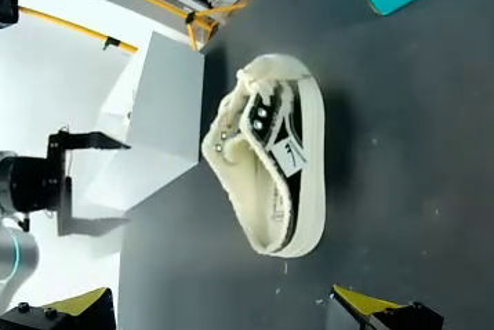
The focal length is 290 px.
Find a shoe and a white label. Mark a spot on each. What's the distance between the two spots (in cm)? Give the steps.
Shoe: at (265, 140), depth ≈ 27.4 cm
White label: at (290, 156), depth ≈ 28.3 cm
Offset in the image plane ≈ 3.0 cm
Depth offset = 28.3 − 27.4 = 0.9 cm
Straight-line distance = √(offset in the image plane² + depth offset²) = √(3.0² + 0.9²) = 3.1 cm
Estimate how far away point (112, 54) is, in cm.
174.8
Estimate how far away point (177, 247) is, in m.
0.52
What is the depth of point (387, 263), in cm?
22.0
